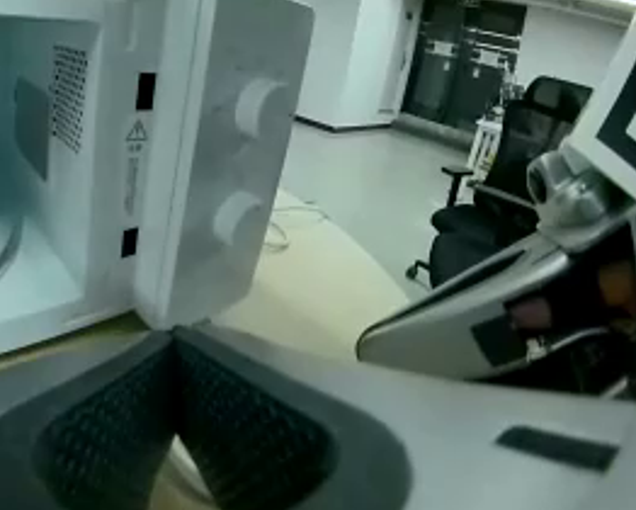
**How far away from the viewer does pixel (x=166, y=93) sit in cm? Round it.**
18

**So how far away from us is pixel (x=192, y=210) in this picture in cm? Round it.**
21

**between pixel (x=103, y=214) and pixel (x=426, y=108) which is further from camera**
pixel (x=426, y=108)

**Work out whether pixel (x=435, y=217) or pixel (x=15, y=278) is the more distant one.**
pixel (x=435, y=217)

